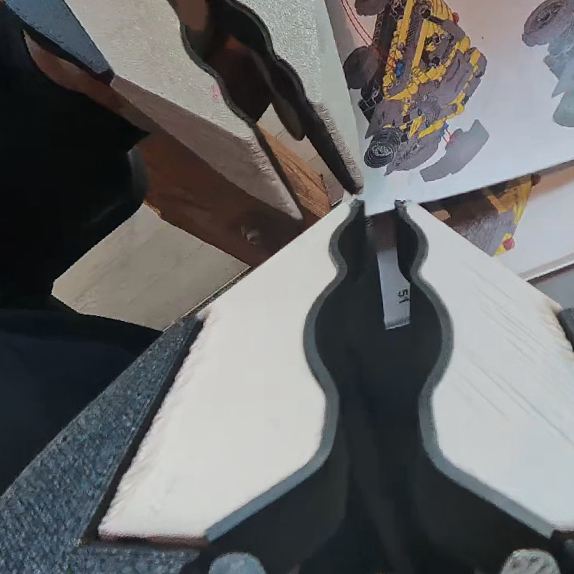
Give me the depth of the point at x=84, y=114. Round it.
About 12 in.
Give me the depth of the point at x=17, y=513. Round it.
About 3 in.
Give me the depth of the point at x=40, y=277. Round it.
About 16 in.
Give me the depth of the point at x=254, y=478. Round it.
About 3 in.
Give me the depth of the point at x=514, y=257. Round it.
About 5 in.
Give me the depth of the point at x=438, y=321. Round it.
About 4 in.
